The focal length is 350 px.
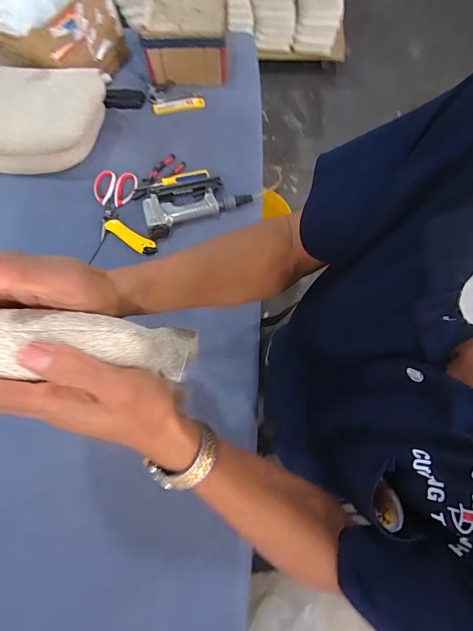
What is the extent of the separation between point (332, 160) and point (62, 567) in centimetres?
79.2

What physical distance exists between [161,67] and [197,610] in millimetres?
1248

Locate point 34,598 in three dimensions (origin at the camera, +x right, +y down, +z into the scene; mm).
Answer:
(-349, 488, 601)

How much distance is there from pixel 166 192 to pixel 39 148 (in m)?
0.316

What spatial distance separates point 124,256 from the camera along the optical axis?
80.1 centimetres

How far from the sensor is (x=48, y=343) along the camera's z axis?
0.686 ft

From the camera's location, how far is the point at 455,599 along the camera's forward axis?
26.2 cm

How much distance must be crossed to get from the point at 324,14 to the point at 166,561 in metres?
2.245

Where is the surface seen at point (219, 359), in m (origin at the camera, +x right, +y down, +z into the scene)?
(-0.035, 0.090, 0.715)

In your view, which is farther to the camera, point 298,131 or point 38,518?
point 298,131

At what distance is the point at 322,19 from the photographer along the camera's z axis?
170.0 cm

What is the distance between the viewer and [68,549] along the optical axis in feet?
2.131

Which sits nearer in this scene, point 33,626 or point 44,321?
point 44,321

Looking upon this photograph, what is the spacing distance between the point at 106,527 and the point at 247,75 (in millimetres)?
1117

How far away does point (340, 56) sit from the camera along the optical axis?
72.84 inches

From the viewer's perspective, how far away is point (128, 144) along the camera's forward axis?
0.932 metres

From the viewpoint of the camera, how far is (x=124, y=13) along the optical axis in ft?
5.819

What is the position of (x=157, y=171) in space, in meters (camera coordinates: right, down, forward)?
(-0.196, -0.356, 0.863)

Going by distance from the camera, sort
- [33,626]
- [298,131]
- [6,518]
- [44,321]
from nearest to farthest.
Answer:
1. [44,321]
2. [33,626]
3. [6,518]
4. [298,131]

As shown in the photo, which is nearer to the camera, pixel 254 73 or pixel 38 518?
pixel 38 518

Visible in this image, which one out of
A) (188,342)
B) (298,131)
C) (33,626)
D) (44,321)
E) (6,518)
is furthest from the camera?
(298,131)

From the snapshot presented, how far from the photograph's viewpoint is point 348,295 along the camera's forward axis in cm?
30.9

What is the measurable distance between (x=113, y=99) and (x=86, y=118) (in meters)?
0.140
